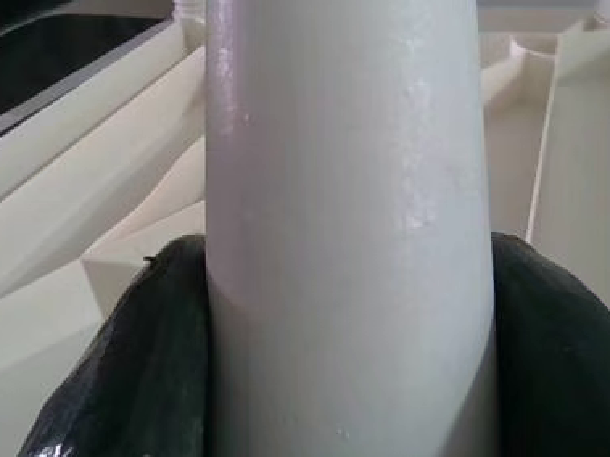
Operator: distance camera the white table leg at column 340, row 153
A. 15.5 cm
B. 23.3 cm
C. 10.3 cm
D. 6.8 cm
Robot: D. 6.8 cm
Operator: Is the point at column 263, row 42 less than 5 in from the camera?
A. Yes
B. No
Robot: A. Yes
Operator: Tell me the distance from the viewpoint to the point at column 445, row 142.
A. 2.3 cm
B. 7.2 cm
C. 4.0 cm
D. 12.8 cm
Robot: B. 7.2 cm
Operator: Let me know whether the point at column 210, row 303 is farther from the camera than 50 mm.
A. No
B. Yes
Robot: B. Yes
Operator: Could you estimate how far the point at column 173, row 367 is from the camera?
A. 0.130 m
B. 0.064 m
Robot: B. 0.064 m
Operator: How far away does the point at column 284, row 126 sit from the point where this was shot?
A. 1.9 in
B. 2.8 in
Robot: B. 2.8 in
